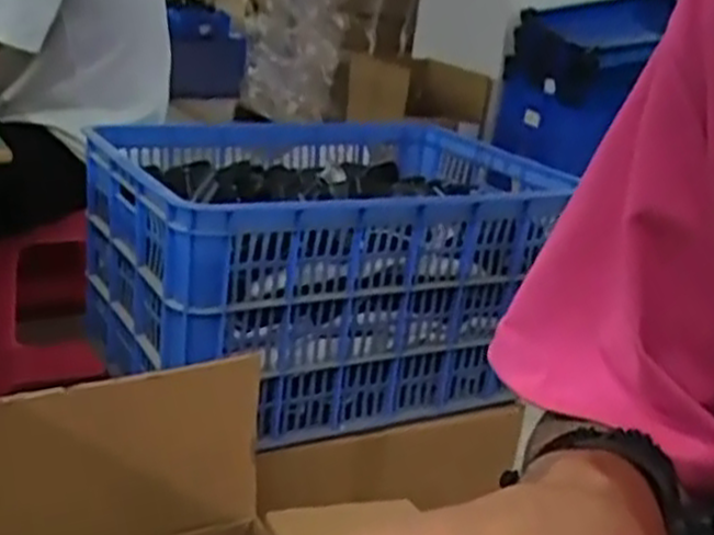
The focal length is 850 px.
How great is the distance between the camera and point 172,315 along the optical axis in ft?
2.97

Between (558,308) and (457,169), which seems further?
(457,169)

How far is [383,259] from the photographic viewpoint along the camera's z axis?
976 millimetres

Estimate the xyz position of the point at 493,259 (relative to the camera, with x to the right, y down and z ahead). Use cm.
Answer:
(16.7, -1.0, 105.8)

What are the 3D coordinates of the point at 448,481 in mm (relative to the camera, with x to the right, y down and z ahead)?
(119, 281, 1125)

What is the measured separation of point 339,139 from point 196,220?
0.52 m

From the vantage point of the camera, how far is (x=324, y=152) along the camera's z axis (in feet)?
4.16

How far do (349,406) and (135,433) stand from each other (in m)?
0.33

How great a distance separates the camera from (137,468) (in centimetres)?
77.9

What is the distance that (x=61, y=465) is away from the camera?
73.6cm

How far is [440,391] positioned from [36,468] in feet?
1.73

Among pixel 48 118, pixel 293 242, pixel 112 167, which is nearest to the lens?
pixel 293 242

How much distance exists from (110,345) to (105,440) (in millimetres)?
330

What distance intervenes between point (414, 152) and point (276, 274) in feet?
1.58

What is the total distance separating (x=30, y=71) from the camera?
147.8 centimetres

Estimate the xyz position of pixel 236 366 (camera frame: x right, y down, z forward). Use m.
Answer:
(-0.114, 0.094, 0.802)

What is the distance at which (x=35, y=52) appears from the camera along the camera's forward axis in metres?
1.42

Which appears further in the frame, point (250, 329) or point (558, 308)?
point (250, 329)

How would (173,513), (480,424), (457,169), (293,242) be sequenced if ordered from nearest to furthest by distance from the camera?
(173,513), (293,242), (480,424), (457,169)

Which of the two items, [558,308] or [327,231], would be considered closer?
[558,308]

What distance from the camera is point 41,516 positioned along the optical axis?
2.448 feet

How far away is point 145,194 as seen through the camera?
2.991 ft

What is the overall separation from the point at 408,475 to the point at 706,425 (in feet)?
2.62
